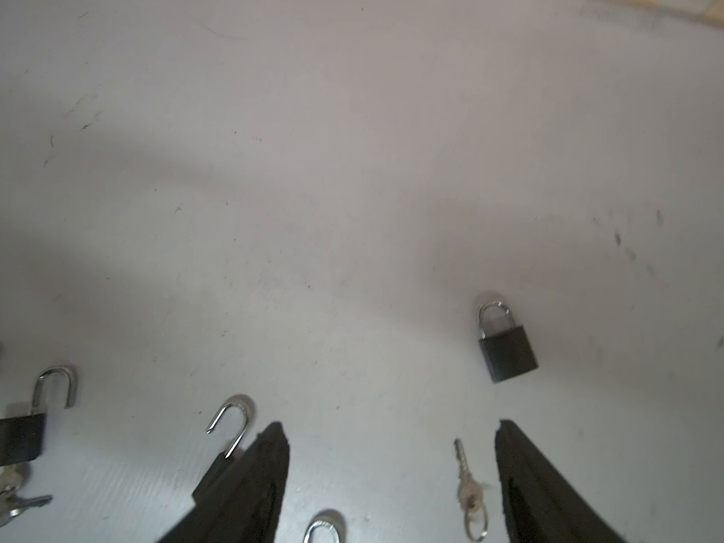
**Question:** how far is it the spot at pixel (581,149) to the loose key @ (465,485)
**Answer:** The spot at pixel (581,149) and the loose key @ (465,485) sit about 10.1 in from each other.

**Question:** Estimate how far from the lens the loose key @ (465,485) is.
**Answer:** Seen from the camera, the loose key @ (465,485) lies at a depth of 7.7 in.

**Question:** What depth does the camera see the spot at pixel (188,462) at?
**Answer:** From the lens, the spot at pixel (188,462) is about 8.9 in away.

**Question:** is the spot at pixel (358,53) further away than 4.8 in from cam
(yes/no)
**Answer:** yes

